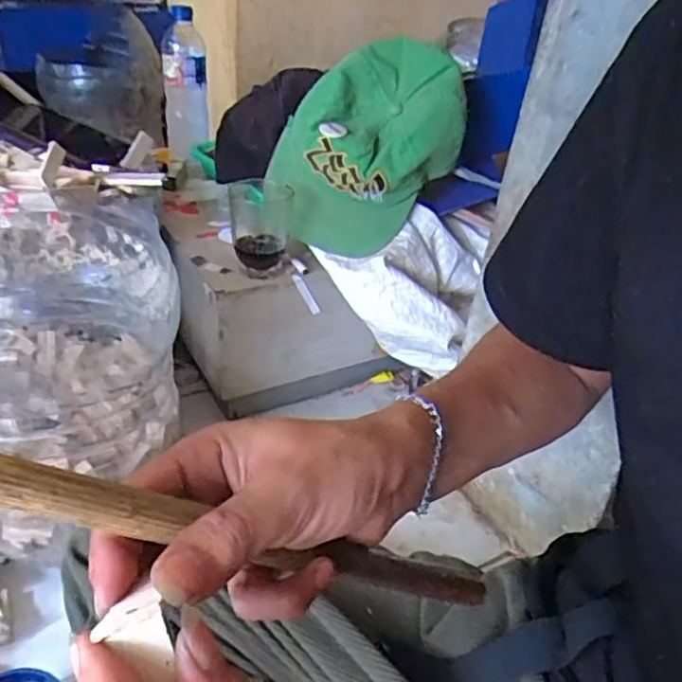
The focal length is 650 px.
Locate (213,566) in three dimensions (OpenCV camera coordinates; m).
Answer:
(-0.042, 0.074, 0.212)

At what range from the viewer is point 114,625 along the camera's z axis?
7.43 inches

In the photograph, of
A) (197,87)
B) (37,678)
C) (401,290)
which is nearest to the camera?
(37,678)

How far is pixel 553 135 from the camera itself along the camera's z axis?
55.8 cm

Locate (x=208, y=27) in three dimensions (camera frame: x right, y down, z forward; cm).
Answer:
(-24.6, -58.2, 120.0)

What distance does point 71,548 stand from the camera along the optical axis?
506 mm

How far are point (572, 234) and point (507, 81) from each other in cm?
92.0

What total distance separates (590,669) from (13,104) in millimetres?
1350

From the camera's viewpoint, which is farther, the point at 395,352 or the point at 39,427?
the point at 395,352

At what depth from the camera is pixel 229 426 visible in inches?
10.79

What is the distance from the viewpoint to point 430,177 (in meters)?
0.765

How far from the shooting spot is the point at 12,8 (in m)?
1.150

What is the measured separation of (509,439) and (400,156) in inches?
16.49

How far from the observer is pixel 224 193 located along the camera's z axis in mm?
898

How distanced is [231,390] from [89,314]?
19.1cm

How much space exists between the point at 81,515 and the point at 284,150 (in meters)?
0.634

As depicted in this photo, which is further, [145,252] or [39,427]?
[145,252]

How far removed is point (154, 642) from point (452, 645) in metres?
0.333

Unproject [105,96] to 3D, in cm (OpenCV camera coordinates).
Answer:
(-43.6, -45.3, 119.4)

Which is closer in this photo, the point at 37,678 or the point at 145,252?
the point at 37,678

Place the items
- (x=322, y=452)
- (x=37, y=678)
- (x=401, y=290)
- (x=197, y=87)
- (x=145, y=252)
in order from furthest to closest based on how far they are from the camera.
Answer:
(x=197, y=87) > (x=401, y=290) > (x=145, y=252) > (x=37, y=678) > (x=322, y=452)

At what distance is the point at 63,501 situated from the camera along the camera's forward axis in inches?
7.95

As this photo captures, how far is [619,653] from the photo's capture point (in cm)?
38.3
